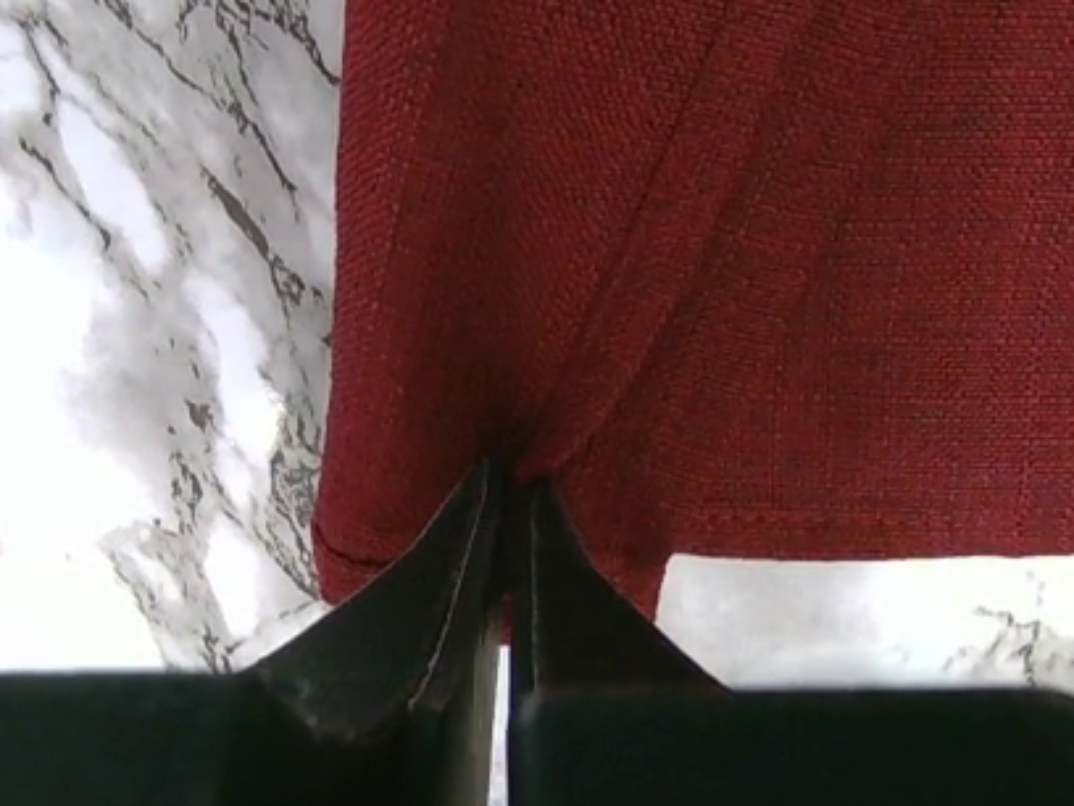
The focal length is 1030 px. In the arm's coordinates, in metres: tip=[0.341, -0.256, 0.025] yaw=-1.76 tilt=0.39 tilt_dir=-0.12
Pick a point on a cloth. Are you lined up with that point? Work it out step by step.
Cloth: at (864, 161)
Spot straight below the gripper: (518, 479)
Gap right in the picture ≈ 0.046 m
Gap up in the picture ≈ 0.048 m
Picture right, in the arm's axes = (cos(yaw), sin(yaw)) = (cos(-1.76), sin(-1.76)) = (-0.188, -0.982)
Picture up, in the arm's axes = (-sin(yaw), cos(yaw)) = (0.982, -0.188)
Move = gap right × picture right + gap up × picture up = 0.046 × (-0.188, -0.982) + 0.048 × (0.982, -0.188) = (0.038, -0.054) m
Goal = tip + move = (0.341, -0.256) + (0.038, -0.054) = (0.379, -0.310) m
Length of the move = √(0.038² + (-0.054)²) = 0.066 m
Lined up (within 0.02 m)? 0.066 ≥ 0.02, so no
